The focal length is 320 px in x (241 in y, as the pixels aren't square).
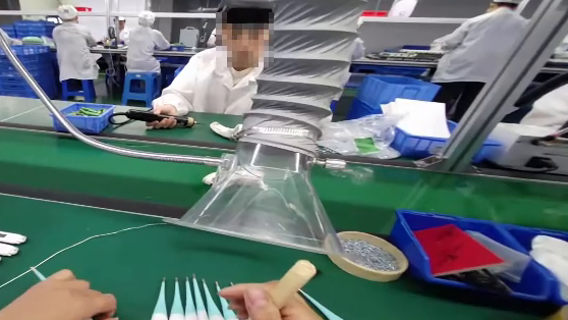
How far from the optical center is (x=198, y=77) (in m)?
1.097

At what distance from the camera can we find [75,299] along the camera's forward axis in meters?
0.230

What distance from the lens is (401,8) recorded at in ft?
14.463

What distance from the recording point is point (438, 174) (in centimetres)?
93.1

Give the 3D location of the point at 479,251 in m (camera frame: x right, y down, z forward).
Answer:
(0.196, 0.133, 0.469)

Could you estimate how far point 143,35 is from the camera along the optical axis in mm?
3060

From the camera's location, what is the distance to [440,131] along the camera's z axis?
3.584ft

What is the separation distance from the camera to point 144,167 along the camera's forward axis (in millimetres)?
602

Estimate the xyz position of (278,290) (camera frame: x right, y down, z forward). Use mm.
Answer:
(-6, 120, 238)

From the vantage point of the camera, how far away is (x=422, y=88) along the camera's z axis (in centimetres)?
370.9

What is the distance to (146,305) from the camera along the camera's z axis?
311 mm

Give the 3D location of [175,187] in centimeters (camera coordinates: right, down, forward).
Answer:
(-18.1, 6.3, 53.1)
